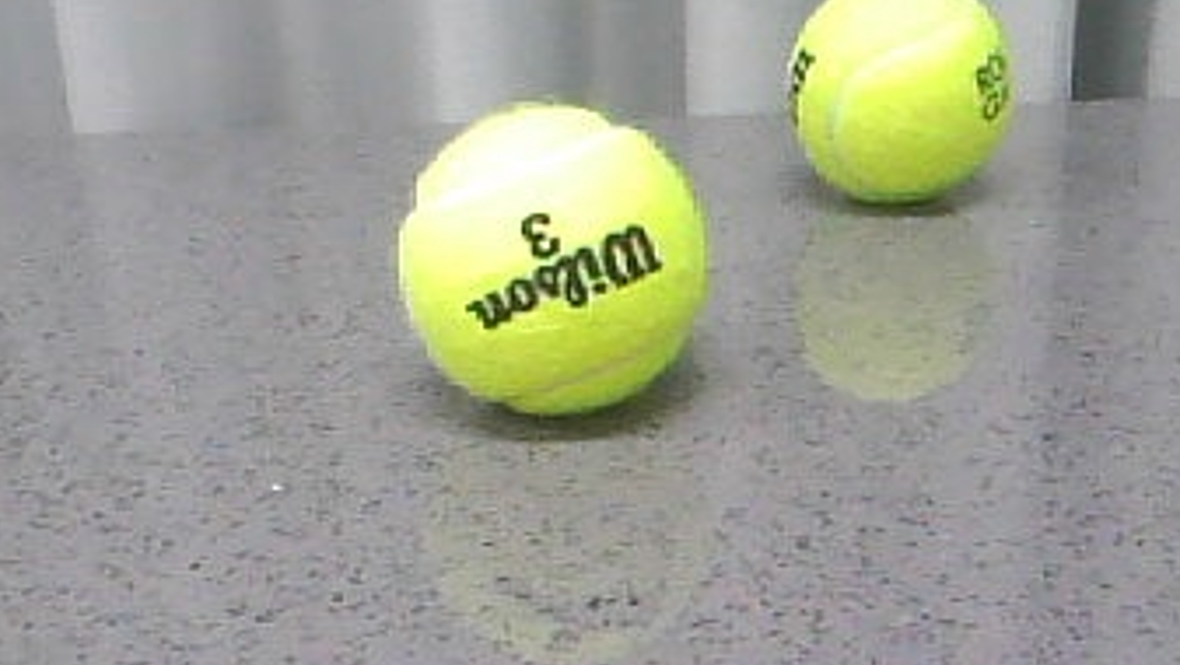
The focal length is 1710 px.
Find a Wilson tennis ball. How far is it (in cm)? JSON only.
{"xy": [554, 236], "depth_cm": 36.0}
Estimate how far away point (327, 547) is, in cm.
34.0
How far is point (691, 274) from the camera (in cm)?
37.6
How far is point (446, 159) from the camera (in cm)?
38.4
